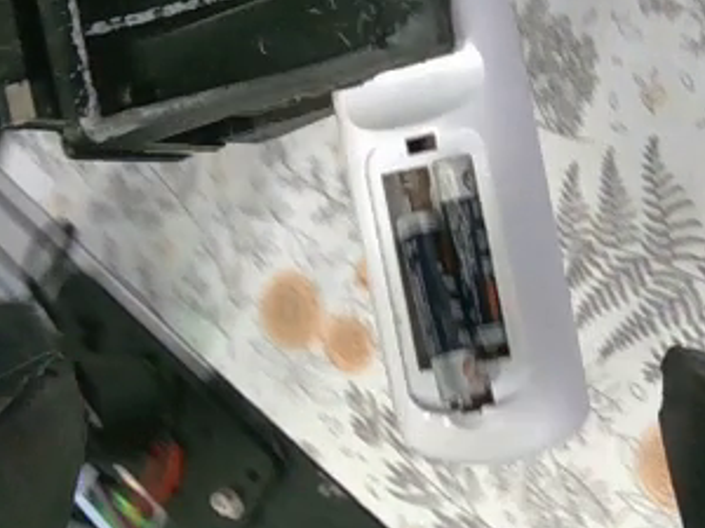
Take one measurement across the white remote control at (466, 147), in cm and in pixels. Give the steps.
Actual size ≈ 4.4 cm
Endpoints: (348, 170), (540, 133)
Size in the image = √((540 − 348)² + (170 − 133)²) = 196 px
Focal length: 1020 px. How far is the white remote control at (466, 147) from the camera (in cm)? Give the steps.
Depth = focal length × actual size ÷ size in the image = 1020 × 4.4 ÷ 196 = 22.9 cm
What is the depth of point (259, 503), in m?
0.534
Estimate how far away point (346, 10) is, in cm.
21.9
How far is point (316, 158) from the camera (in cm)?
53.7
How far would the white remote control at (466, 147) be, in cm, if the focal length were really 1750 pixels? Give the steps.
Depth = focal length × actual size ÷ size in the image = 1750 × 4.4 ÷ 196 = 39.3 cm
